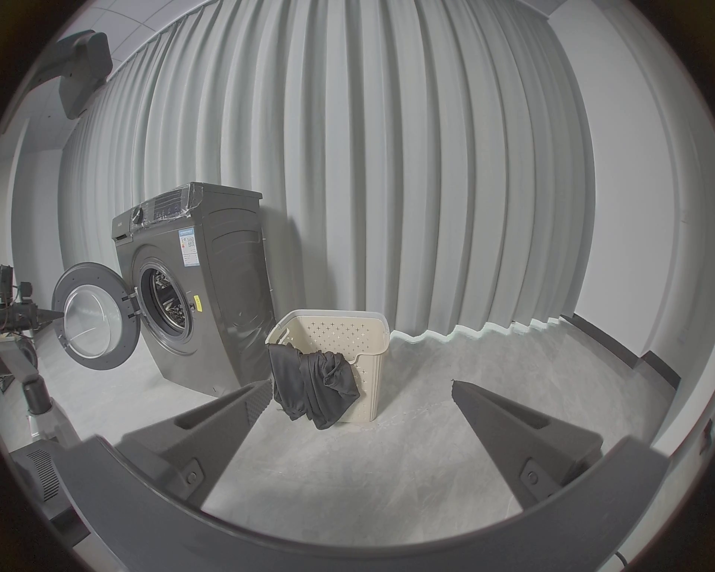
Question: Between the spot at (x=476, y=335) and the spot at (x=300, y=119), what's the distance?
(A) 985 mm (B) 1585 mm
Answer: (B) 1585 mm

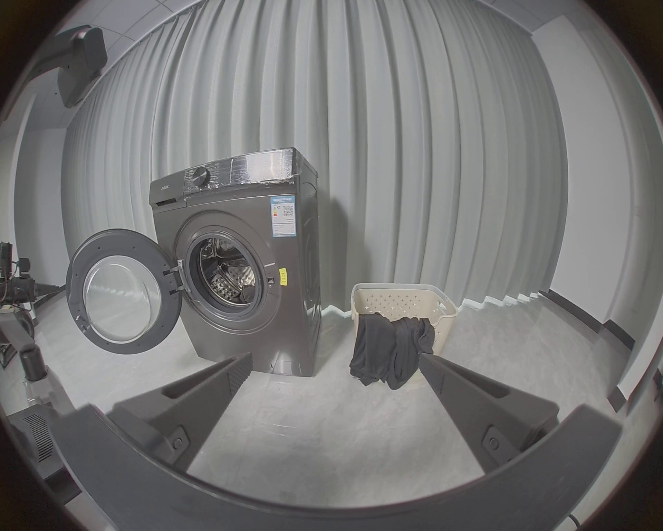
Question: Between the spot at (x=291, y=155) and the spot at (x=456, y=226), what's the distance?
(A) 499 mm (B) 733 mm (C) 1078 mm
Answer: (C) 1078 mm

